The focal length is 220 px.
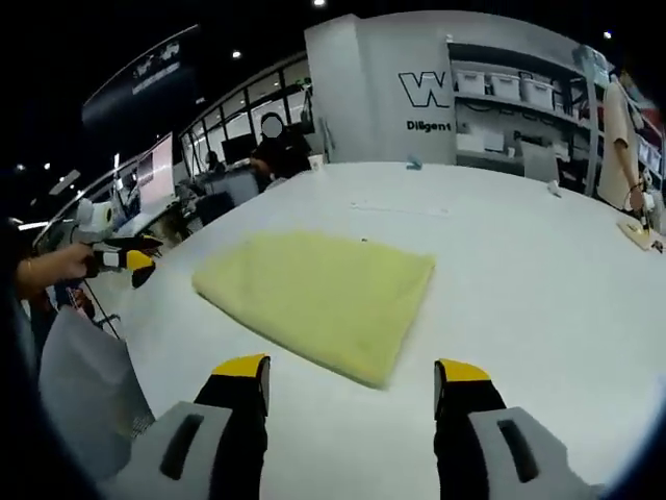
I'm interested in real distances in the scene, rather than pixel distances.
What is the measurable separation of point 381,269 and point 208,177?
3.261 metres

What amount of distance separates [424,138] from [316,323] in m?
2.659

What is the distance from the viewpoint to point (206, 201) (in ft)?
7.441

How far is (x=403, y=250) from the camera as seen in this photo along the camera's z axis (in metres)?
0.352

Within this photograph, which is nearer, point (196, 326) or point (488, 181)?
point (196, 326)

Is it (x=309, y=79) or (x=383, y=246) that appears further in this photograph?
(x=309, y=79)

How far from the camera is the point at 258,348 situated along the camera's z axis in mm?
233

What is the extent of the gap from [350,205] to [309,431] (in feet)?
1.647

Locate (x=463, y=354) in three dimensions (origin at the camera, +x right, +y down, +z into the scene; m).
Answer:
(0.122, 0.096, 0.189)

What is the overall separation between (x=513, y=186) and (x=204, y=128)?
6.259m

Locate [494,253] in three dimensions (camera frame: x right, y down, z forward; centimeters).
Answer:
(25.3, -1.3, 31.1)

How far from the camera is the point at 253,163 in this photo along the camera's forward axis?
1.909 meters

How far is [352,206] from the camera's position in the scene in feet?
1.798

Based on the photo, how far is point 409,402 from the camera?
162 mm

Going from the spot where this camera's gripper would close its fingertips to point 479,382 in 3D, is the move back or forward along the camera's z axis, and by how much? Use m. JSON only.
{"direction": "back", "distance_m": 0.055}

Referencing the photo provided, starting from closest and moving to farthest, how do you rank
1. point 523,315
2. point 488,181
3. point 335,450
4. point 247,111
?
point 335,450
point 523,315
point 488,181
point 247,111

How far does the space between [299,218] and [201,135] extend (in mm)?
6054

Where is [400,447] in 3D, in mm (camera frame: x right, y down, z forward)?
(45, 152, 128)

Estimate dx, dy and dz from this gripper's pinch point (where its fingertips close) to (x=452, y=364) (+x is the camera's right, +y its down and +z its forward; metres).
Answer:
(0.042, -0.005, -0.036)

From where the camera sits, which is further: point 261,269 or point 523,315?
point 261,269

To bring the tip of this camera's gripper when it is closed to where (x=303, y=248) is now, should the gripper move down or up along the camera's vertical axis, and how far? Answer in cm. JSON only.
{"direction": "up", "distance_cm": 7.9}

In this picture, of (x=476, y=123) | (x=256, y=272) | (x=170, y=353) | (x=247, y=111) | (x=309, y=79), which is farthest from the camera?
(x=247, y=111)

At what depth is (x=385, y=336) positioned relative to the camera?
220mm

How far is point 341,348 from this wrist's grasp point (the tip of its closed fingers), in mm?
99

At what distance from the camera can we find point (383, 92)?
6.724 ft

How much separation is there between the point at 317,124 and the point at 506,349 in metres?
2.744

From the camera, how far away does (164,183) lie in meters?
0.553
